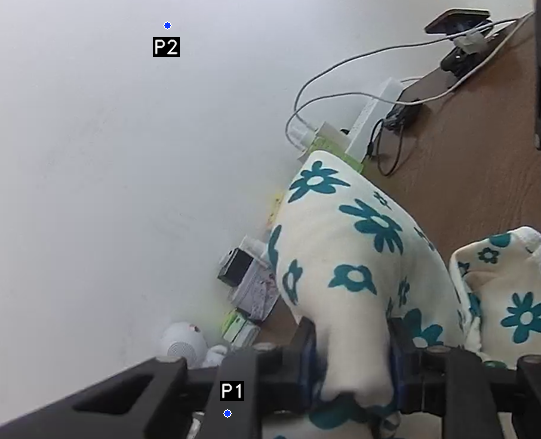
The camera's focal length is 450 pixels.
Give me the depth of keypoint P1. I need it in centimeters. 7.6 centimeters
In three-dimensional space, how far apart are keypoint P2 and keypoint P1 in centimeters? 80.9 centimeters
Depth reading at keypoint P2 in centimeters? 75.8 centimeters
